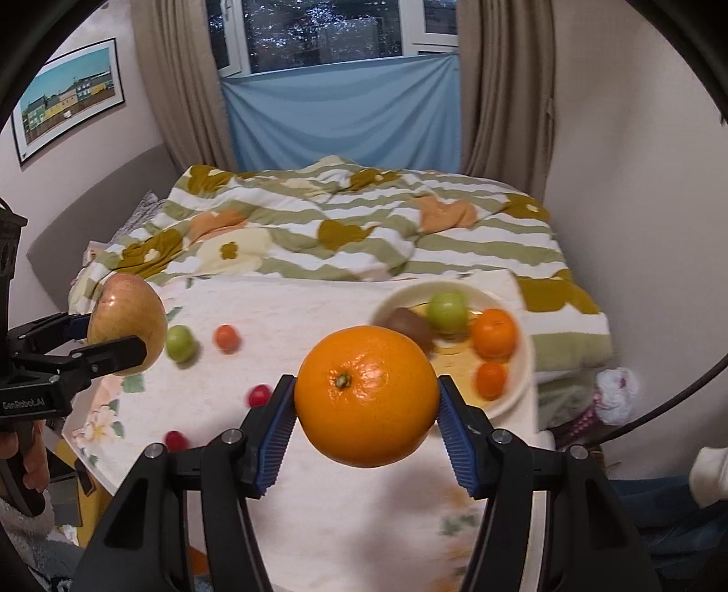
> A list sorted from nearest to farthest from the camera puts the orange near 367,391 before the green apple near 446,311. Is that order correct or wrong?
correct
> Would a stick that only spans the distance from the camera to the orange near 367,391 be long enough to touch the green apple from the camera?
no
